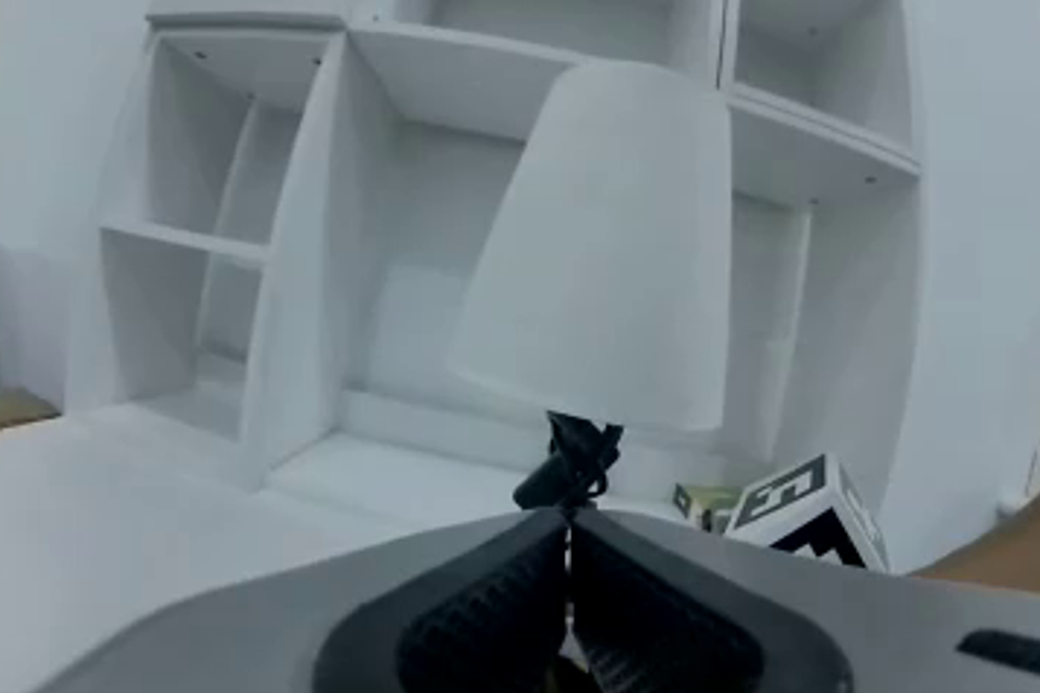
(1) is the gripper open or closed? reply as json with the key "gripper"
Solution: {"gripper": "closed"}
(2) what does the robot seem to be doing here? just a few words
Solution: handling a white lamp
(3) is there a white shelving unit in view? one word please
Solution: yes
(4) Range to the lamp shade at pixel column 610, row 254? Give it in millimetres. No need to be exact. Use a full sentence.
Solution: The depth of the lamp shade at pixel column 610, row 254 is 180 mm.
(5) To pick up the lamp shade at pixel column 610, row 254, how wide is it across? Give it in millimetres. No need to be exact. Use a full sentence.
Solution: Side to side, the width of the lamp shade at pixel column 610, row 254 is about 111 mm.
